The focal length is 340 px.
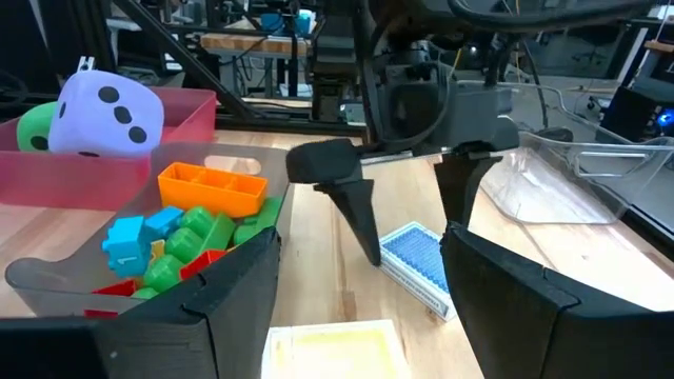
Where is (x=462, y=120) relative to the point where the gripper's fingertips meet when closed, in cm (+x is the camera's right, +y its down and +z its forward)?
(6.7, -5.9, 10.0)

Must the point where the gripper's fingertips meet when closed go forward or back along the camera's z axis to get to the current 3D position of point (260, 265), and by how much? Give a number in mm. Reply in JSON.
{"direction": "back", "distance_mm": 25}

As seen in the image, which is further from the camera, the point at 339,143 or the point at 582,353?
the point at 339,143

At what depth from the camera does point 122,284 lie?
24.7cm

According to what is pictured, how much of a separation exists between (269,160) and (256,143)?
0.21 m

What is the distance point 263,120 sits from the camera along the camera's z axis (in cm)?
57.9

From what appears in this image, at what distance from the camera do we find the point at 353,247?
34.7cm

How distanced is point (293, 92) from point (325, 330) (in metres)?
2.87

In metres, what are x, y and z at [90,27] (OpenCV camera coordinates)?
(-0.360, -0.235, 0.503)

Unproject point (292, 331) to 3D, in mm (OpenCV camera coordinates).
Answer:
(-32, 107, 257)

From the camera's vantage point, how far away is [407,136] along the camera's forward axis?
0.797ft

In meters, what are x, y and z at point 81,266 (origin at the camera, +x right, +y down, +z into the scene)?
(-0.171, 0.053, 0.231)

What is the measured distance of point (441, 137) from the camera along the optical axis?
0.701 feet

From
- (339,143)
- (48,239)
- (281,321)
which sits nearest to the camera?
(339,143)

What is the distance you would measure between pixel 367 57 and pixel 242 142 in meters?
0.33

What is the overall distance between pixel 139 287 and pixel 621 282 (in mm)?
423

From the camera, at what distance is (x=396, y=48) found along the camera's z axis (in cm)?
24.5

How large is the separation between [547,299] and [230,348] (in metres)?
0.06

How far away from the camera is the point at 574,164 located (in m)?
0.36

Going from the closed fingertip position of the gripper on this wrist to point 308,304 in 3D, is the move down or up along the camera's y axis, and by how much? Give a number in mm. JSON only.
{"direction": "down", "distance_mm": 77}

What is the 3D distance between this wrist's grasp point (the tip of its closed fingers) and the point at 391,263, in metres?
0.21

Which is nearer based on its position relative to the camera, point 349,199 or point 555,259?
point 349,199

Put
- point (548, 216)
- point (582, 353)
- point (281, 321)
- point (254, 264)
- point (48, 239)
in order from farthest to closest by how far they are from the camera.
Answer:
point (548, 216) → point (48, 239) → point (281, 321) → point (254, 264) → point (582, 353)

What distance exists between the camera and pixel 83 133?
312 millimetres

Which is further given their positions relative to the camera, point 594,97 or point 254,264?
point 594,97

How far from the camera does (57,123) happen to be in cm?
32.6

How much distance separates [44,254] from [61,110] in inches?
5.34
